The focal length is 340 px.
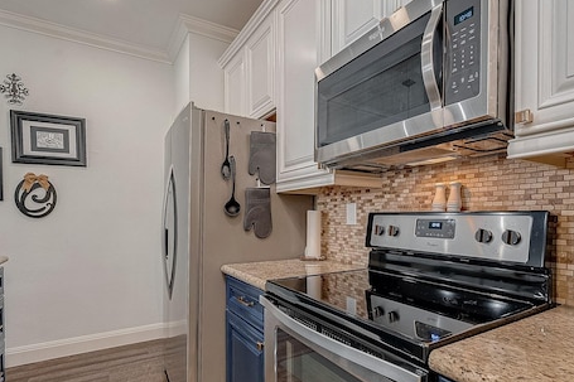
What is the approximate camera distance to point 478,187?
123 cm

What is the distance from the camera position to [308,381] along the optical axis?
41.8 inches

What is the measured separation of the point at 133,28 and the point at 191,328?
2.47 meters

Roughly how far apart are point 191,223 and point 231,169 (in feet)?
1.20

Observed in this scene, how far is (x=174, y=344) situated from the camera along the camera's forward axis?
2005 mm

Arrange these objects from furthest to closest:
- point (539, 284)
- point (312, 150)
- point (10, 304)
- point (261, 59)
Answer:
point (10, 304), point (261, 59), point (312, 150), point (539, 284)

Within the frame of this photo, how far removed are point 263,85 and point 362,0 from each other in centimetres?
92

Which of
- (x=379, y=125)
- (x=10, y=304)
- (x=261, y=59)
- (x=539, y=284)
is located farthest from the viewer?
(x=10, y=304)

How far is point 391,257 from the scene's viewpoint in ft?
4.75

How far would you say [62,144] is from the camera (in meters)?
2.89

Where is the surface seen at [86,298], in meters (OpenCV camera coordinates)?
(-1.70, 0.92, 2.88)

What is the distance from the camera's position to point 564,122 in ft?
2.49

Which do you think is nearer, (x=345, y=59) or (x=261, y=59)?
(x=345, y=59)

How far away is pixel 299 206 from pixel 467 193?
1.04 m

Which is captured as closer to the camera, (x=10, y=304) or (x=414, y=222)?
(x=414, y=222)

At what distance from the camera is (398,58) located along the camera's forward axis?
3.71 ft

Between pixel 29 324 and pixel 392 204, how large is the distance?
9.62 ft

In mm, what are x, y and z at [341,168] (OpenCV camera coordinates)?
(249, -97, 1541)

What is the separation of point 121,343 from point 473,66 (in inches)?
130

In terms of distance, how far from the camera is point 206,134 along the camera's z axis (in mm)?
1826

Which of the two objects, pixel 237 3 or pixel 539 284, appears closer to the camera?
pixel 539 284

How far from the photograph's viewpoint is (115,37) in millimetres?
3085

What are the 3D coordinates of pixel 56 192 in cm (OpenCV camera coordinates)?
(-187, 2, 284)
